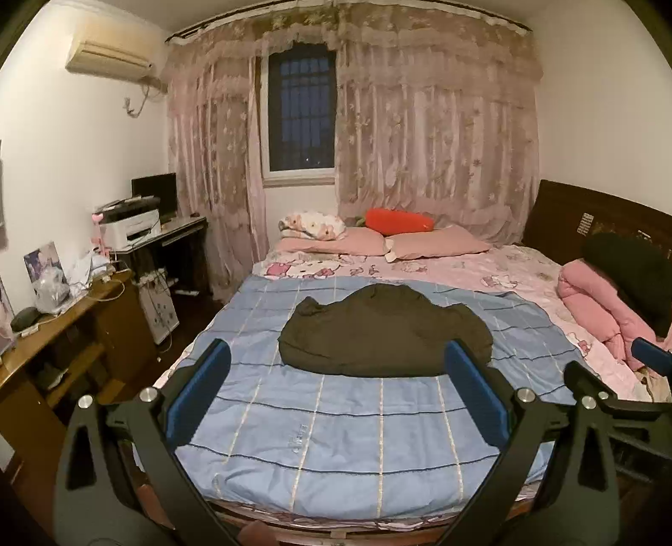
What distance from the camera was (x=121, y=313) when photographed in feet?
3.328

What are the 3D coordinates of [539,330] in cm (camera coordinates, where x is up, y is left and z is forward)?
(-22.5, -76.7, 74.7)

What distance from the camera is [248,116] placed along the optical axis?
1602 mm

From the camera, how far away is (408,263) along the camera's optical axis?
4.687ft

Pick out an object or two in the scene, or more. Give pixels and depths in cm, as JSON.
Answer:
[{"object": "bed", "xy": [336, 442], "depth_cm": 47.0}, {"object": "dark garment", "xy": [385, 332], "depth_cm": 69.6}]

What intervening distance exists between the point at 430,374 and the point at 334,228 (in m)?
1.113

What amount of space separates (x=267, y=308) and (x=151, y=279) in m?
0.966

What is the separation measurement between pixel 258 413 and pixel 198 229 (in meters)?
1.766

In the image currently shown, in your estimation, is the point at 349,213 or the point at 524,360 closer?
the point at 524,360

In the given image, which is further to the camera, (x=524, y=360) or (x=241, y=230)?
(x=241, y=230)

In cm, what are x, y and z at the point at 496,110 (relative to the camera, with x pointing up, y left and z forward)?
(123.3, -122.7, 141.6)

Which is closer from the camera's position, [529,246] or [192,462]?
[192,462]

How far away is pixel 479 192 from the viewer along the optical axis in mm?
1703

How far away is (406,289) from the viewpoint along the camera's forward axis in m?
0.873

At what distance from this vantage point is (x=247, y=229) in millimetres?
1887

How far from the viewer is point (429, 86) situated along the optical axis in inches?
55.93

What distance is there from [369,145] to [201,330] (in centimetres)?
177.7

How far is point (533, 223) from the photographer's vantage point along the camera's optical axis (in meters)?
1.667
